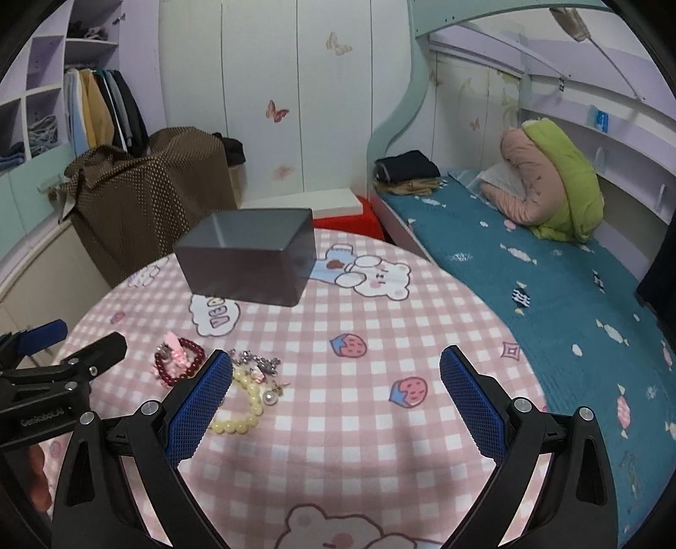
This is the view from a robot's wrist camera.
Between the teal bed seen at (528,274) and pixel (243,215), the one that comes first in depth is pixel (243,215).
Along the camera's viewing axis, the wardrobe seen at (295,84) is 42.9 in out.
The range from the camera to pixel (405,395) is 7.2 in.
